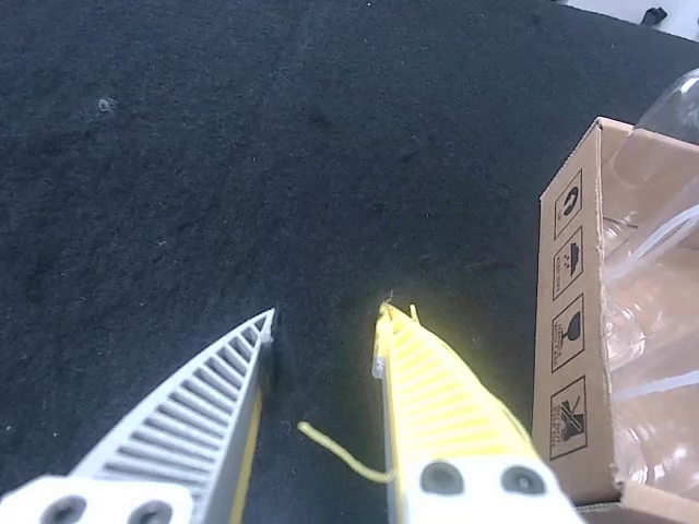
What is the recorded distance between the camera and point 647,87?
0.280 metres

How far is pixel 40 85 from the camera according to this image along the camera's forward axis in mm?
245

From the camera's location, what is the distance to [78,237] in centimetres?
19.3

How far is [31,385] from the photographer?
0.519 ft

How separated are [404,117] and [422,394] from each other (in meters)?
0.182

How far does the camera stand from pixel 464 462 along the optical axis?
0.077 metres

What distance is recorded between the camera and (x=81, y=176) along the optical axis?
0.211 m

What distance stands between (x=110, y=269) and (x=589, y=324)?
165 mm

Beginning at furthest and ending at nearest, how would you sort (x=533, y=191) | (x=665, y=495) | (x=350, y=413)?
(x=533, y=191)
(x=350, y=413)
(x=665, y=495)

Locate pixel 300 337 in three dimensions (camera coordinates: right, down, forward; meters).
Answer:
(-0.016, 0.026, 0.175)

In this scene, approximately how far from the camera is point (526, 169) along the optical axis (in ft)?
0.762

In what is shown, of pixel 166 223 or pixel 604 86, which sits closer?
pixel 166 223

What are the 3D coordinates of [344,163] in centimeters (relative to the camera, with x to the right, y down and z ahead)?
(-0.1, -4.6, 22.7)

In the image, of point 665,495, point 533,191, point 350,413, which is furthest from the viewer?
point 533,191

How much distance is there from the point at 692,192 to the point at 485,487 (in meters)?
0.185

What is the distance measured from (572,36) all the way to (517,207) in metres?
0.163

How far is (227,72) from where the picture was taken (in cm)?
26.2

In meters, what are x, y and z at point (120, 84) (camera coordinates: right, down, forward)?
(-0.114, -0.090, 0.249)

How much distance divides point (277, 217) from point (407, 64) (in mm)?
133

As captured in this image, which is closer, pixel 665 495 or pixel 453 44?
pixel 665 495

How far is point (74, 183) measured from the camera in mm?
209

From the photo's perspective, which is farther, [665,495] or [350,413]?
[350,413]

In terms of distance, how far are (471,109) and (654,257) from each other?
0.369ft
